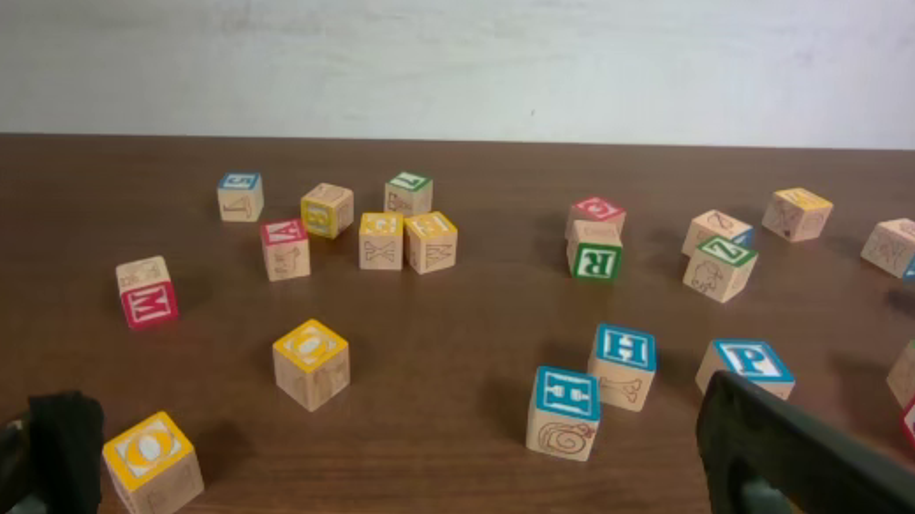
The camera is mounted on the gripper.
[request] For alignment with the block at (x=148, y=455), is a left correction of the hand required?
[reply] Yes
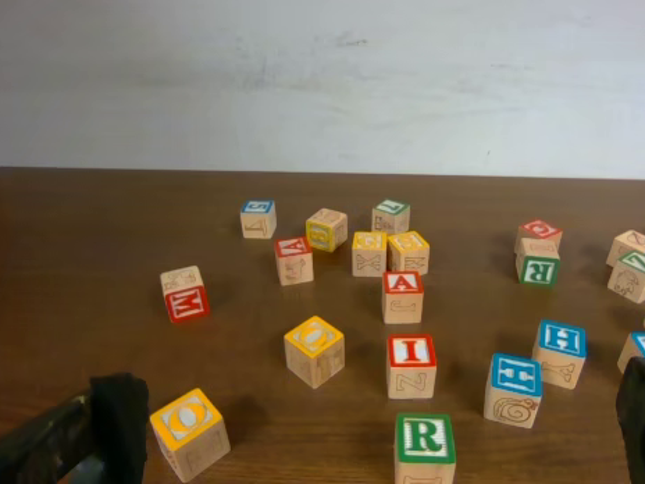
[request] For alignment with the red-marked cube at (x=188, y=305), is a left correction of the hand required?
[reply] Yes
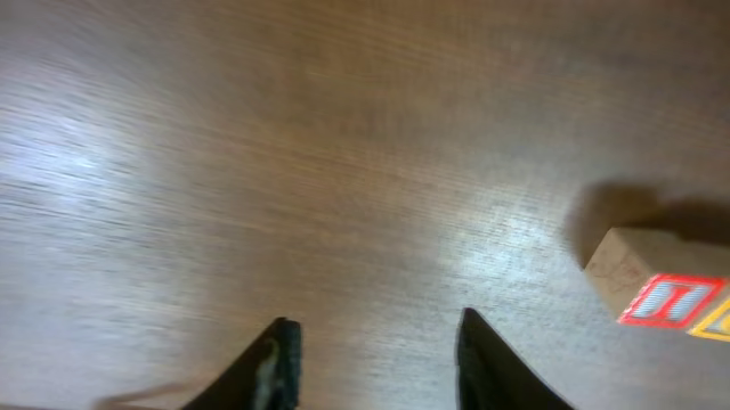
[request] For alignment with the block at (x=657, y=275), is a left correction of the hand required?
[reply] No
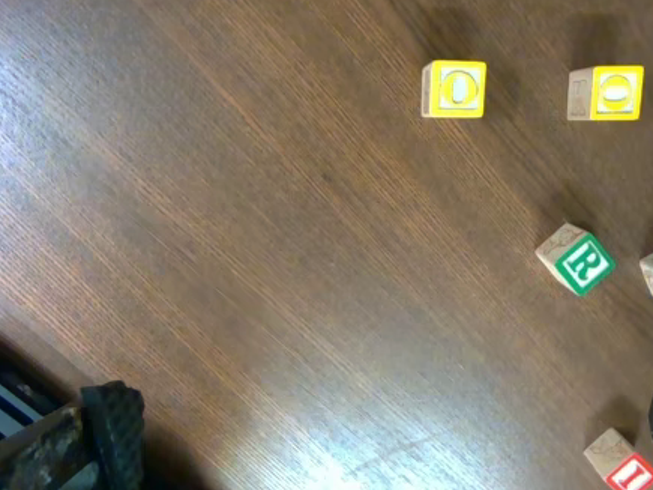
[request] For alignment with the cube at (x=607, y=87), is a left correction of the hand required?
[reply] No
